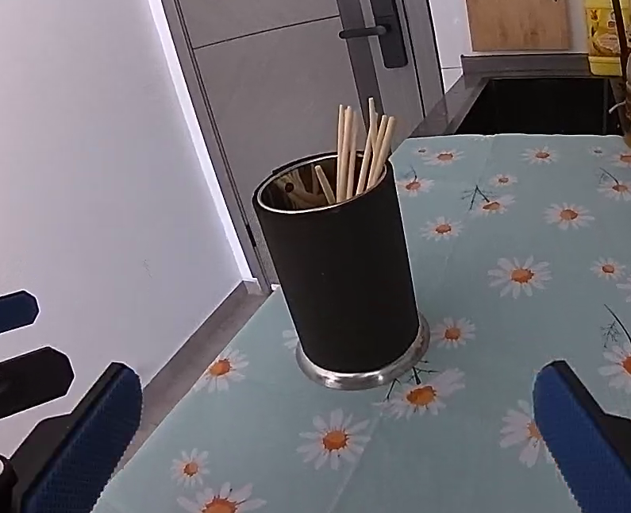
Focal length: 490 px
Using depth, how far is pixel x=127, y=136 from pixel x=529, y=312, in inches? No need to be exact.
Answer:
59 in
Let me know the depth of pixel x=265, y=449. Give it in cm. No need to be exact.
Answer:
36 cm
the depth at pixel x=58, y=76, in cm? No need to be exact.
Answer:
129 cm
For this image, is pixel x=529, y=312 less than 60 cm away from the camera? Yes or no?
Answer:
yes
